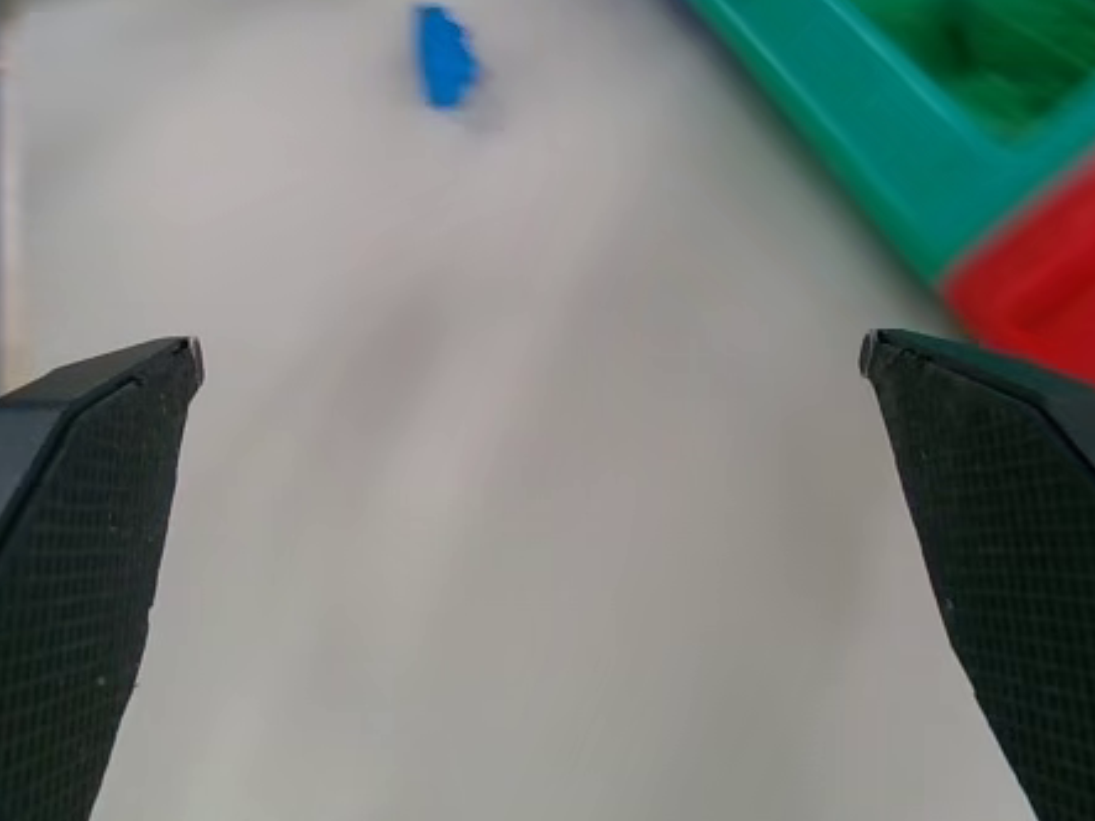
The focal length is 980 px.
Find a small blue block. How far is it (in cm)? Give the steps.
Position in the image: (446, 60)
Edges: (440, 8), (454, 108)
Size in the image = √((454 - 440)² + (108 - 8)²) = 101 px
Physical size ≈ 2.9 cm
Distance = focal length × physical size / size in the image = 980 × 2.9 / 101 = 28.1 cm
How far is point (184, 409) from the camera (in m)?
0.099
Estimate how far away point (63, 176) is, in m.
0.263
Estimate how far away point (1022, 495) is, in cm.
7.5
